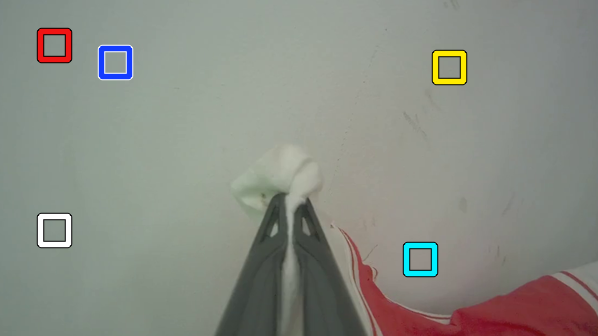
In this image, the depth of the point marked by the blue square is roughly 163 millimetres.
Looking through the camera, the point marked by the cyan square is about 262 millimetres away.
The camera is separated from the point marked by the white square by 182 millimetres.
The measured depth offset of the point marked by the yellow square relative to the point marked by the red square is 65 millimetres.
